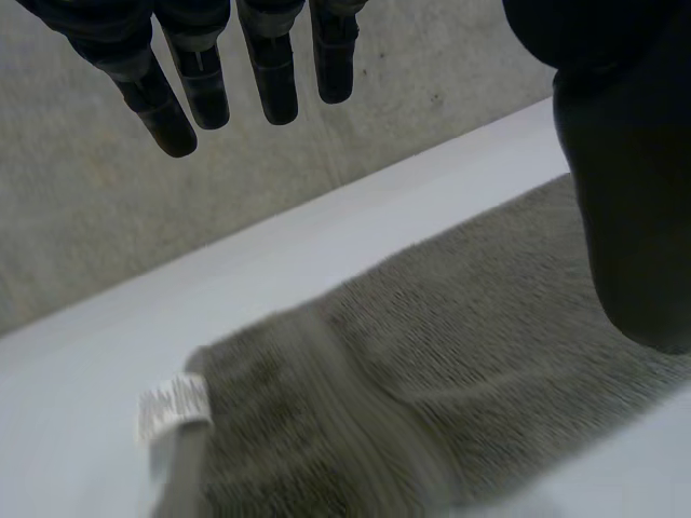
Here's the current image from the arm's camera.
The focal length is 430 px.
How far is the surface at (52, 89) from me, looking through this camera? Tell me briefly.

About 50.7 centimeters.

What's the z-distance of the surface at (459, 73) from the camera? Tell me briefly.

Maybe 70.9 centimeters.

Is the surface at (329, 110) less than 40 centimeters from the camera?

no

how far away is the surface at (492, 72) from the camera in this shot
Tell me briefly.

Its depth is about 73.3 centimeters.

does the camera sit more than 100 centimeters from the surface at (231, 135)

no

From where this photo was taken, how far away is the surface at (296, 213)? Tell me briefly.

The camera is 63.9 centimeters from the surface at (296, 213).

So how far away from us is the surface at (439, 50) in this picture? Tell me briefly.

About 68.6 centimeters.

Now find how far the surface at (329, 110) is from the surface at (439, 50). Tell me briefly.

Estimated: 21.5 centimeters.

